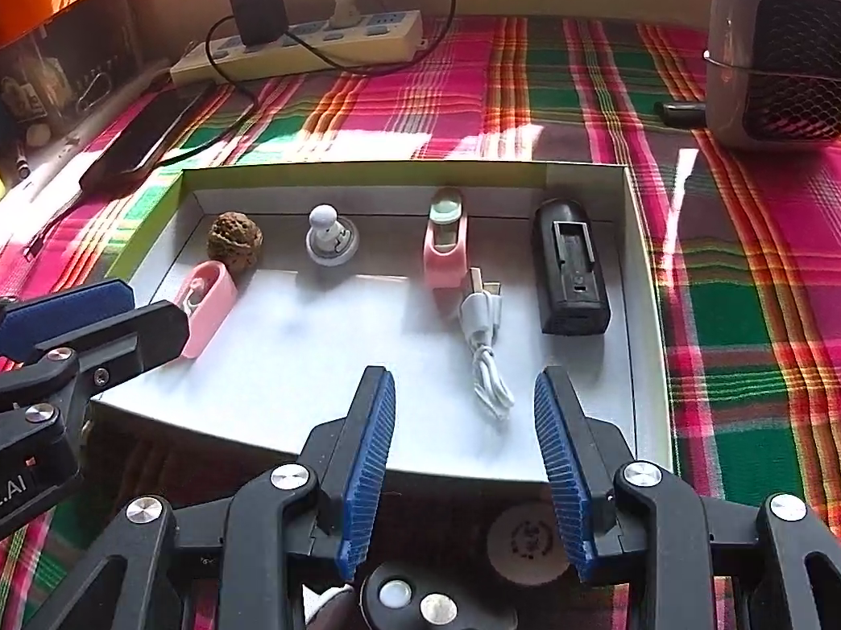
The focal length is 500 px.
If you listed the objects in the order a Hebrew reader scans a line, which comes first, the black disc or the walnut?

the black disc

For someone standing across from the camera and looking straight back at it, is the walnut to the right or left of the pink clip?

right

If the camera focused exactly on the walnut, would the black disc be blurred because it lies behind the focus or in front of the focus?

in front of the focus

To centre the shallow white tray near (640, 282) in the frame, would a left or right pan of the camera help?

right

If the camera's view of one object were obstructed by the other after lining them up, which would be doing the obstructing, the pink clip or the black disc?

the black disc

